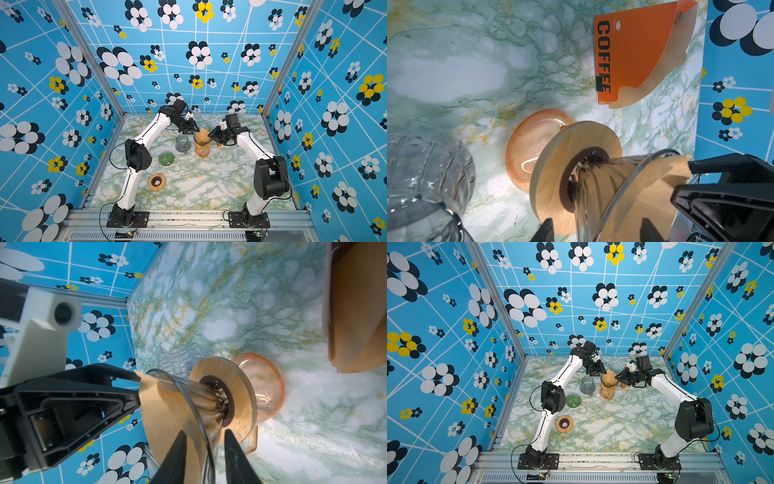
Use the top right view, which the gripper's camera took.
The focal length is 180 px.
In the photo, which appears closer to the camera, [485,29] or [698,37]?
[485,29]

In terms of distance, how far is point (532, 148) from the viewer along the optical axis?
242 mm

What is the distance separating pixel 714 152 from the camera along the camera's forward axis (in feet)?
1.93

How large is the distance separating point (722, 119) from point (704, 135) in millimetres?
79

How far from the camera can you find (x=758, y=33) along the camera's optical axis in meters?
0.42

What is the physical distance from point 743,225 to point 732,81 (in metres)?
0.51

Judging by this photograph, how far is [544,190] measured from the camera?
146 millimetres

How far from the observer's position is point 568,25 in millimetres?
236

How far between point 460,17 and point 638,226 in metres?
0.22

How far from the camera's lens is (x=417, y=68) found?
167 millimetres

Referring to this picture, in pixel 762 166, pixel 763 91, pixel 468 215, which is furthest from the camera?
pixel 763 91

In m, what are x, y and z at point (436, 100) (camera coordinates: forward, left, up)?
(0.179, 0.129, 0.017)

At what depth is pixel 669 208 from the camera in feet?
0.46

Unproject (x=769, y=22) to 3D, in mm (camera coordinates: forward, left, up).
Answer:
(396, -445, 217)

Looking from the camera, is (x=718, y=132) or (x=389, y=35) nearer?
(x=389, y=35)

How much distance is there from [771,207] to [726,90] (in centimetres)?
51.9

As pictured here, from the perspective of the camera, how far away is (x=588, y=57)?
263mm

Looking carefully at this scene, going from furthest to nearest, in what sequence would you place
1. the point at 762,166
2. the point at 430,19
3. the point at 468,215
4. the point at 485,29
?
the point at 468,215, the point at 485,29, the point at 430,19, the point at 762,166

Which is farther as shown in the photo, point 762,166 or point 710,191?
point 762,166

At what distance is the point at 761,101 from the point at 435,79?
0.67 meters

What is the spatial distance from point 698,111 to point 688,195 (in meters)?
0.56

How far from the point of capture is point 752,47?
43.4 centimetres

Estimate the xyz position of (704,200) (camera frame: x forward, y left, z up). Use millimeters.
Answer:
(126, -89, -54)
